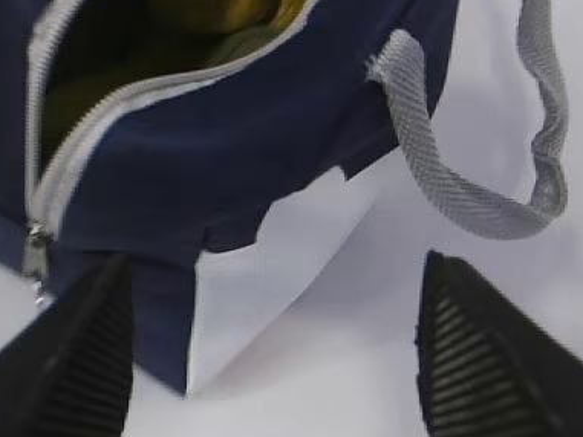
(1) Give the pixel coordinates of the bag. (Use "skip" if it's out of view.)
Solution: (250, 142)
